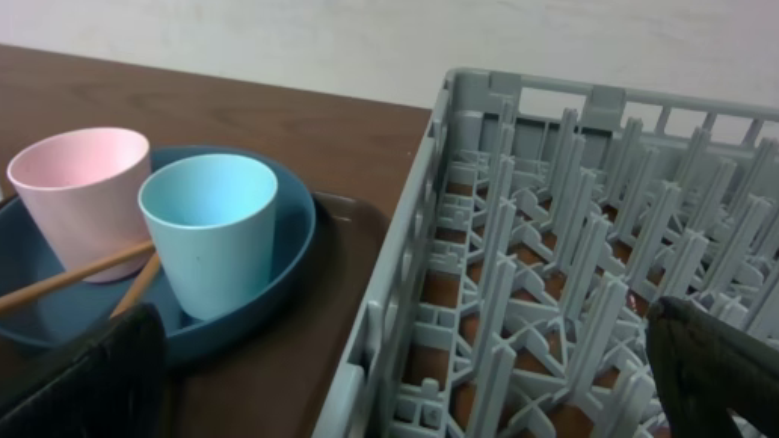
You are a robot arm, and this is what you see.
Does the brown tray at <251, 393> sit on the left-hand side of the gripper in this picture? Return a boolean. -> True
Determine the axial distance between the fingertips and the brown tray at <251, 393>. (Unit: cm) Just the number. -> 11.9
